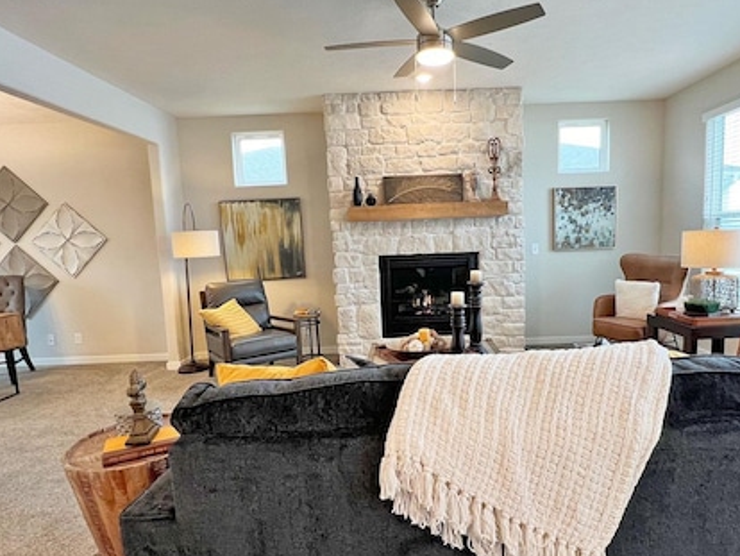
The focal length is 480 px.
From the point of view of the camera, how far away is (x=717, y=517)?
108 cm

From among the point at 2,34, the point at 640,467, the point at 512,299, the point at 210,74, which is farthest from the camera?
the point at 512,299

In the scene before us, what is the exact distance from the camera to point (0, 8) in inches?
110

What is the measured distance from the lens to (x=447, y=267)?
15.6ft

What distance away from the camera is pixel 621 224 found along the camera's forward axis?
4.96 meters

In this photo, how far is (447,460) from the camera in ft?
3.51

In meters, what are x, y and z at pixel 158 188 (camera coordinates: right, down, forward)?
(-2.06, -0.87, 4.96)

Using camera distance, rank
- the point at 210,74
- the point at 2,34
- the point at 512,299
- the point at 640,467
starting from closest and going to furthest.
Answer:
the point at 640,467 < the point at 2,34 < the point at 210,74 < the point at 512,299

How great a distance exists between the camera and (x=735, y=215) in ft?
12.7

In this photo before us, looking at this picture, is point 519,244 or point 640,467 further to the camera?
point 519,244

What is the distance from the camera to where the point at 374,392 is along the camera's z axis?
114 cm

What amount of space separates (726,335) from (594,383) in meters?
2.60

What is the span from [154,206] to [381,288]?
2.42m

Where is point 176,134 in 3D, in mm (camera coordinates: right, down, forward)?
(-1997, -1483, 5274)

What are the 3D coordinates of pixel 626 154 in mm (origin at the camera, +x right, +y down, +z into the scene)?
(2724, -1295, 4921)

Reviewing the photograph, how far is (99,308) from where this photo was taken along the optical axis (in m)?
5.36

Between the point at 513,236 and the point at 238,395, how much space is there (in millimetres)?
3881

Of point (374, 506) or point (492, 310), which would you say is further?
point (492, 310)

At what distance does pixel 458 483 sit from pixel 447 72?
3.70 metres

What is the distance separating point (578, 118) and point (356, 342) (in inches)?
129

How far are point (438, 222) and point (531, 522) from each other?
3748 mm

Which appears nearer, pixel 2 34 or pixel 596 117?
pixel 2 34

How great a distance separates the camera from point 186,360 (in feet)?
17.1
